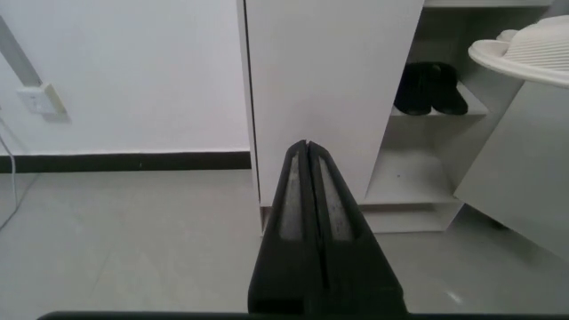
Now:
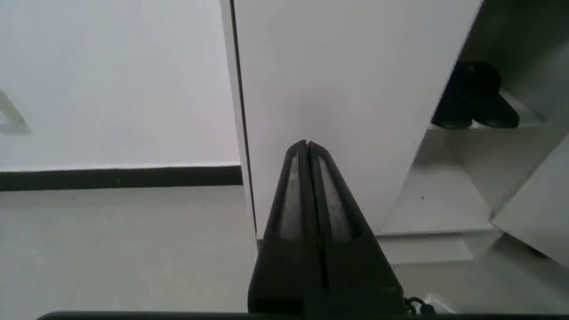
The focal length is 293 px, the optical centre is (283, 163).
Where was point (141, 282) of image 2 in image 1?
[165, 244]
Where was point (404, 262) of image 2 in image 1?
[383, 231]
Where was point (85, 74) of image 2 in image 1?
[120, 71]
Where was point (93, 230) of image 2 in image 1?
[122, 204]
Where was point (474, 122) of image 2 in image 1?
[432, 109]
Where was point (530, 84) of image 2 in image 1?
[478, 80]
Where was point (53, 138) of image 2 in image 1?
[89, 126]
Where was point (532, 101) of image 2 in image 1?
[479, 94]
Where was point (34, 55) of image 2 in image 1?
[80, 56]
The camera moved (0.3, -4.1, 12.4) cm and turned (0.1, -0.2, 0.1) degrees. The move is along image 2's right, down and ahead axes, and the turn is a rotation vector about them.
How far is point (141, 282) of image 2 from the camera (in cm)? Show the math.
Same point in image 1: (165, 244)
Lens distortion: small
With the camera's turn undone = (165, 244) rotated by (-0.1, 0.2, -0.1) degrees = (166, 245)
Shift in y = 245 - 282 = -37 px
Pixels from centre = 245 - 163 = 82 px
Depth = (focal length · move down - pixels from centre · move ahead) / shift = (293 · (-4.1) - 82 · 12.4) / (-37) = (-1201.3 - 1016.8) / (-37) = -2218.1 / (-37) = 59.9 cm
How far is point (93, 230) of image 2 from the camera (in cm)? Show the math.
Same point in image 1: (122, 204)
Lens distortion: small
With the camera's turn undone = (122, 204) rotated by (-0.1, 0.2, -0.1) degrees = (123, 205)
Shift in x = 123 - 93 = 30 px
Pixels from centre = 123 - 283 = -160 px
Depth = (focal length · move right - pixels from centre · move ahead) / shift = (293 · 0.3 - (-160) · 12.4) / 30 = (87.9 - (-1984)) / 30 = 2071.9 / 30 = 69.1 cm
